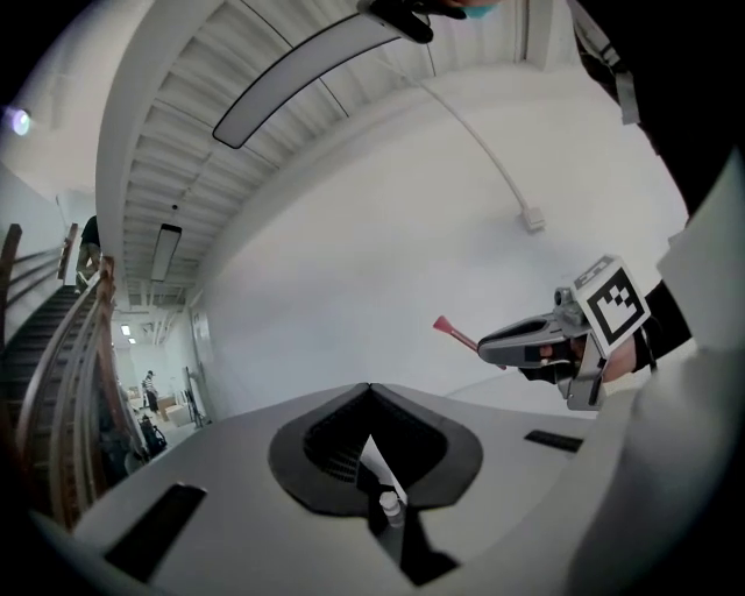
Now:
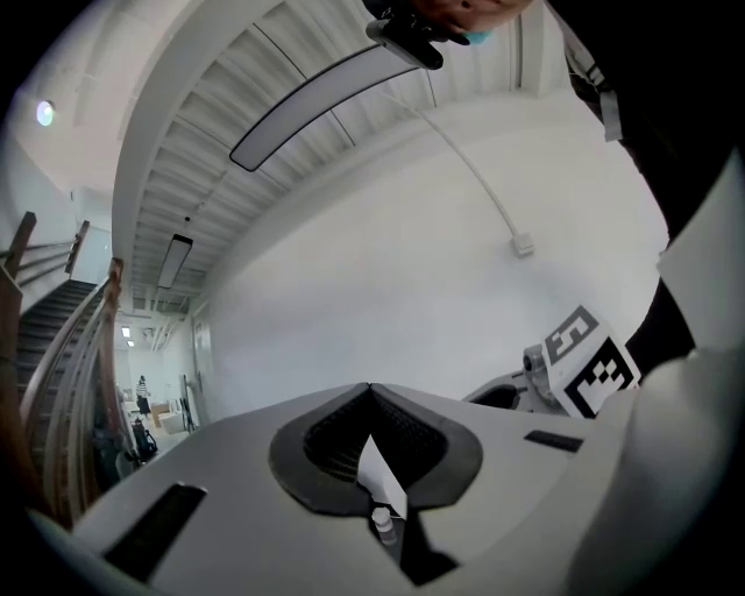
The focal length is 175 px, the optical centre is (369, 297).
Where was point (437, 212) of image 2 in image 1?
[440, 183]
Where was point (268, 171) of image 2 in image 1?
[255, 148]
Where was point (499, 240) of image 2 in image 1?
[508, 214]
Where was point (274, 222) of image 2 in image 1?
[265, 203]
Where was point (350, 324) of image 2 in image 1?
[349, 305]
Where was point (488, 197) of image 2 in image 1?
[495, 168]
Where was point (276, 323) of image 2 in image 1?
[272, 308]
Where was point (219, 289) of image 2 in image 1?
[213, 277]
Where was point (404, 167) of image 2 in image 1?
[403, 136]
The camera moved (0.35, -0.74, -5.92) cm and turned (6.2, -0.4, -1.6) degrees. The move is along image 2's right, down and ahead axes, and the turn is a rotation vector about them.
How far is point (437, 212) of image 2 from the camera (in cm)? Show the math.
Same point in image 1: (440, 183)
Lens distortion: too large to triangulate
Estimated depth ≈ 81.8 cm
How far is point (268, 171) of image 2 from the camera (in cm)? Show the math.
Same point in image 1: (255, 148)
Lens distortion: too large to triangulate
Estimated depth ≈ 114.4 cm
